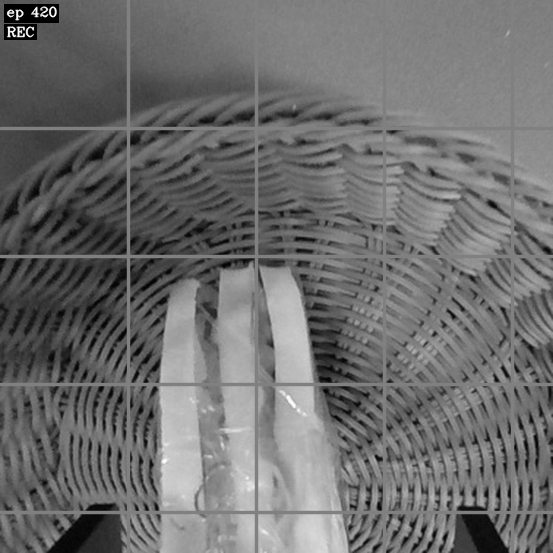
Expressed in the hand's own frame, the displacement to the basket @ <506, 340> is 0.079 m to the right, 0.040 m up and 0.063 m forward.
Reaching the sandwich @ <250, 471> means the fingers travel 0.012 m to the left, 0.011 m up and 0.004 m forward.
